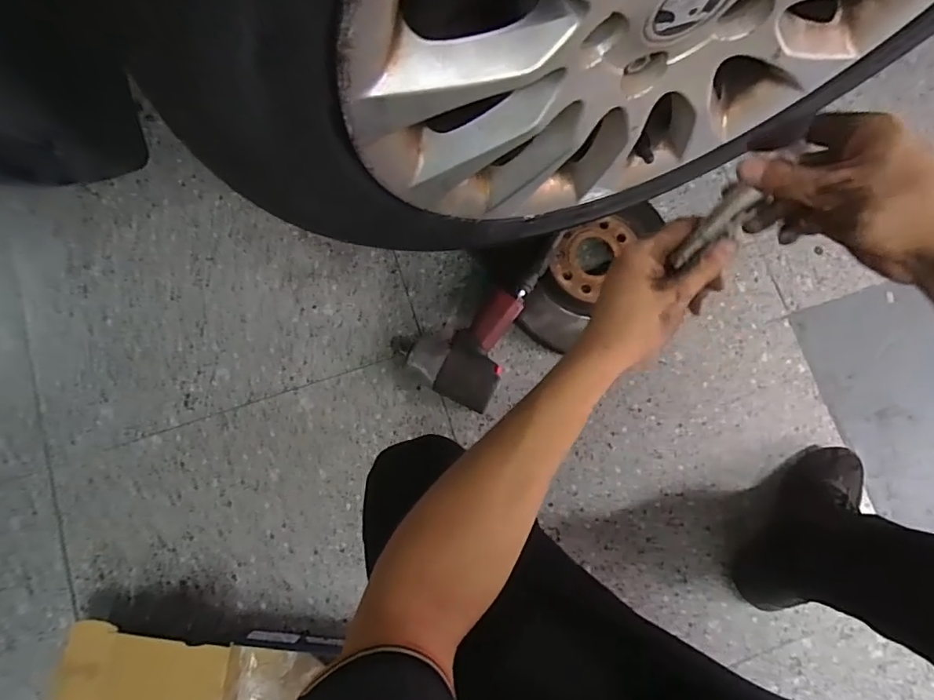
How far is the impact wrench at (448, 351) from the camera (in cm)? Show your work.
Edges: (500, 290), (446, 398)
Real span parallel to the image plane ≈ 18.4 cm
Span in the image = √((500 − 446)² + (398 − 290)²) = 121 px
Focal length ≈ 510 px
Depth = focal length × real span ÷ span in the image = 510 × 18.4 ÷ 121 = 77.6 cm
